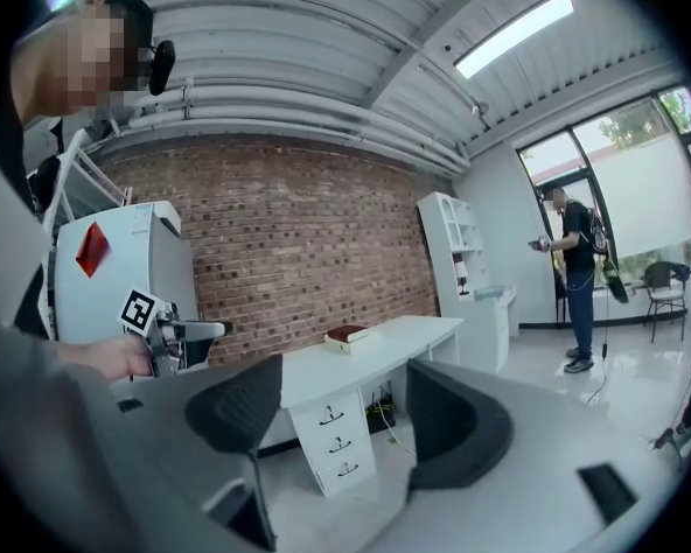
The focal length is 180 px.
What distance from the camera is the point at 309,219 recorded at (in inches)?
51.30

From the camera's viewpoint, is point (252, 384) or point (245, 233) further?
point (245, 233)

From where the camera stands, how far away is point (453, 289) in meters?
1.642

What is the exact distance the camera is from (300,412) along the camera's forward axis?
0.598 metres

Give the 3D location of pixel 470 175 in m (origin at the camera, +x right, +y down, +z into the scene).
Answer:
(2.023, -1.610, 2.237)

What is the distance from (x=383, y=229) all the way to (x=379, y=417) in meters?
1.634

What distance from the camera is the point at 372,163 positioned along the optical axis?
172.2 cm

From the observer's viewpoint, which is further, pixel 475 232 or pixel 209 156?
pixel 475 232

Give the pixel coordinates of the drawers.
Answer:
(330, 441)

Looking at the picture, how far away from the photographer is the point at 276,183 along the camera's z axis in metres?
1.208

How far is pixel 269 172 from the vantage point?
3.901ft

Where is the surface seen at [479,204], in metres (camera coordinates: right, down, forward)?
(2.082, -1.105, 2.236)

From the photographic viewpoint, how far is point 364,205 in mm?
1575

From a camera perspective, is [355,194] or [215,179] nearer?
[215,179]

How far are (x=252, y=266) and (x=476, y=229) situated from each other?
2.735 meters

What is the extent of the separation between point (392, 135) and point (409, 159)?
0.596 meters

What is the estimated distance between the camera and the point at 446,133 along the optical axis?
188.7 cm

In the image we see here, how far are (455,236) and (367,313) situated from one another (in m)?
1.300
